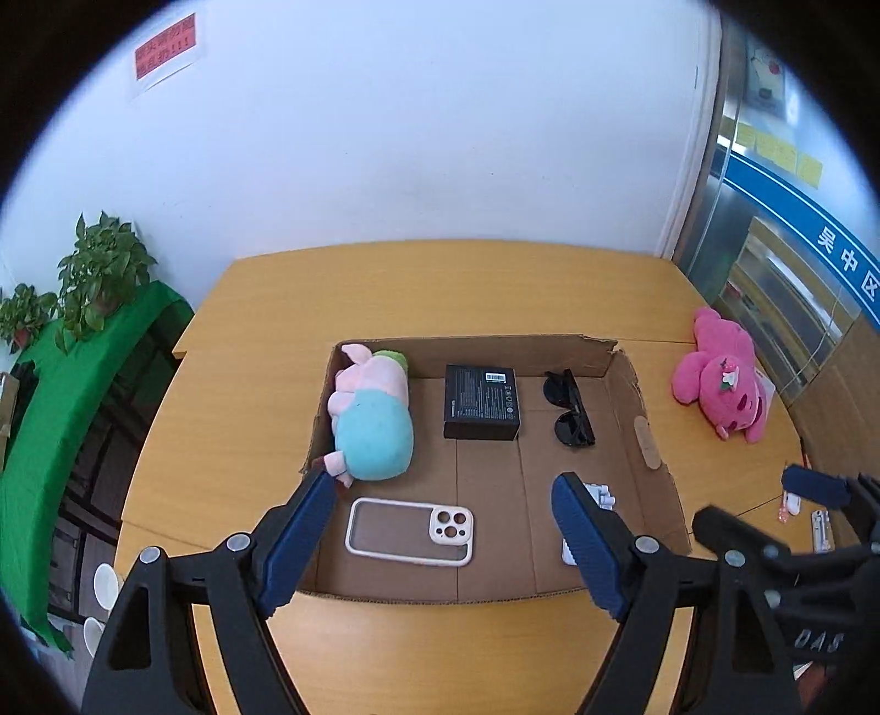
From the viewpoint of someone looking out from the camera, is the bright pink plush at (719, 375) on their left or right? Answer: right
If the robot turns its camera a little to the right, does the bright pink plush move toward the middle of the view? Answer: yes
